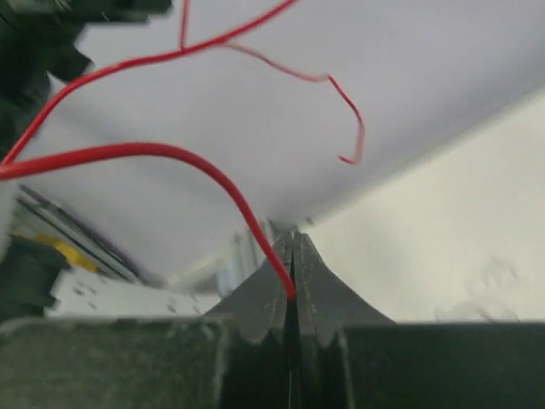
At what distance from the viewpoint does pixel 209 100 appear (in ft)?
2.236

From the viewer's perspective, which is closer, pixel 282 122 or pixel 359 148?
pixel 282 122

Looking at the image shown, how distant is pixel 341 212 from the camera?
76.1 centimetres

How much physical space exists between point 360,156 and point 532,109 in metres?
0.309

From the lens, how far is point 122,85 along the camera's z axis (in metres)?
0.642

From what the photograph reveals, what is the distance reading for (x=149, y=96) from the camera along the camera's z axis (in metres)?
0.662

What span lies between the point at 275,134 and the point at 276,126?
1.5 cm

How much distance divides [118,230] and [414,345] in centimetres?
83.6

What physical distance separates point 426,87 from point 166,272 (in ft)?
2.094

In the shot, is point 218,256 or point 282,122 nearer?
point 282,122

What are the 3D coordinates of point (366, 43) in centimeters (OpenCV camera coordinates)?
(15.5, -26.5, 66.9)

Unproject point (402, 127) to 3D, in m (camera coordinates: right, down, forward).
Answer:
(0.248, -0.147, 0.782)

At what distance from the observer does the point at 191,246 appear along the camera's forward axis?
2.850 feet

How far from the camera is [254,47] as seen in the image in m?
0.642

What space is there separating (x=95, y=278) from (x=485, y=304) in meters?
0.475

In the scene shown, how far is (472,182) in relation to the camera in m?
0.649

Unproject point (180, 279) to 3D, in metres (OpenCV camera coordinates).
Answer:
(-0.187, 0.154, 0.870)

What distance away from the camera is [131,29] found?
0.591 metres

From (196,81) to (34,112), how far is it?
0.372 m

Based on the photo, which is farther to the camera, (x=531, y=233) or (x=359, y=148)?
(x=359, y=148)

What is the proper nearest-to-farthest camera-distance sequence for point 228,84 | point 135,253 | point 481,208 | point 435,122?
1. point 481,208
2. point 228,84
3. point 435,122
4. point 135,253

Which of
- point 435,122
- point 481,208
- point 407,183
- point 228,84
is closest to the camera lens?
point 481,208

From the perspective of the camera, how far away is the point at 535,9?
2.233ft
